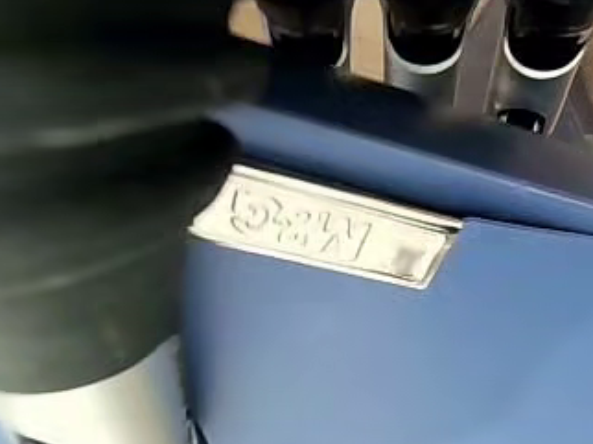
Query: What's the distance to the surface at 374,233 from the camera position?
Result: 9.2 cm.
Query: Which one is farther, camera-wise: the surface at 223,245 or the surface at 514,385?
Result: The surface at 514,385.
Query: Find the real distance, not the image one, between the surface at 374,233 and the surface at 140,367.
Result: 4.1 cm.
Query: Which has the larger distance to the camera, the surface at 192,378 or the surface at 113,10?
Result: The surface at 192,378.
